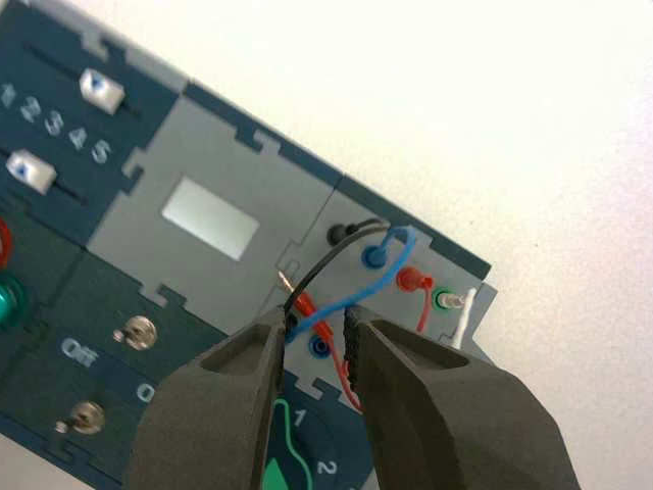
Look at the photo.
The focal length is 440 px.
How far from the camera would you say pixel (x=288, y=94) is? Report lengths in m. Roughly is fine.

0.33 m

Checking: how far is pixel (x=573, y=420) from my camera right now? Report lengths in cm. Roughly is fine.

35 cm

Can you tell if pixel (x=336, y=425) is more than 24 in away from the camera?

No

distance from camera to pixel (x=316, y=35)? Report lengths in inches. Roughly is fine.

13 in

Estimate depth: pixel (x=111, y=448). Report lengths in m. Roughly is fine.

0.23 m

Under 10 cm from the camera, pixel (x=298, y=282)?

No

